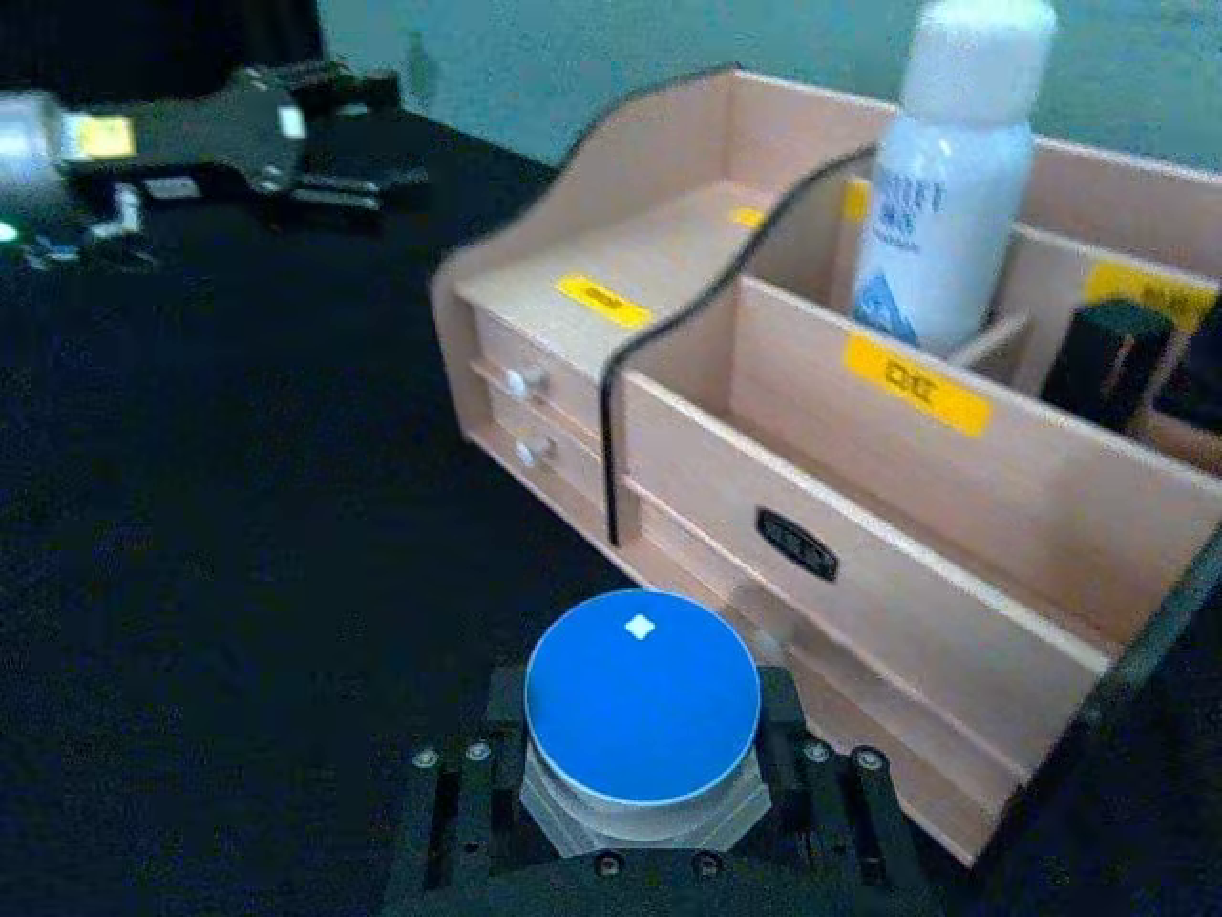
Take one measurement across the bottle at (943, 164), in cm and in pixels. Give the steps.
True size ~ 4.2 cm
Edges: (880, 146), (1023, 187)
Size in pixels = sqrt((1023 - 880)**2 + (187 - 146)**2) = 149 px
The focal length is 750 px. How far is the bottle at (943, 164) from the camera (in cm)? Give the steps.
Distance = focal length * true size / size in pixels = 750 * 4.2 / 149 = 21.1 cm
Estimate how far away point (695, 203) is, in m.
0.380
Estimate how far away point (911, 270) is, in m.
0.233
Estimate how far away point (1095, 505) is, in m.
0.203
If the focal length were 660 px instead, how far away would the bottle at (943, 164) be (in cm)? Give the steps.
Distance = focal length * true size / size in pixels = 660 * 4.2 / 149 = 18.6 cm
